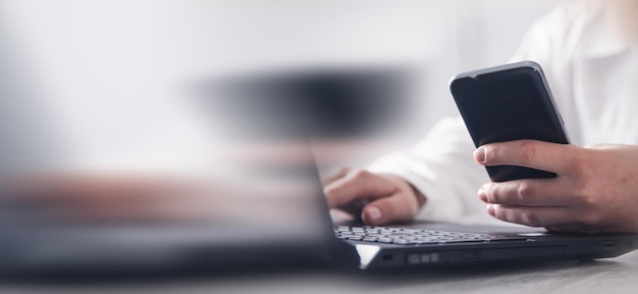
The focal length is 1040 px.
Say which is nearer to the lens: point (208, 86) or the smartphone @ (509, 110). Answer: Point (208, 86).
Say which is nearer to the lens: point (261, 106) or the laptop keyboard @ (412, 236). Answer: Point (261, 106).
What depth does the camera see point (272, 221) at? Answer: 97.3 centimetres.
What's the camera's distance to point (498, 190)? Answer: 131.1 centimetres.
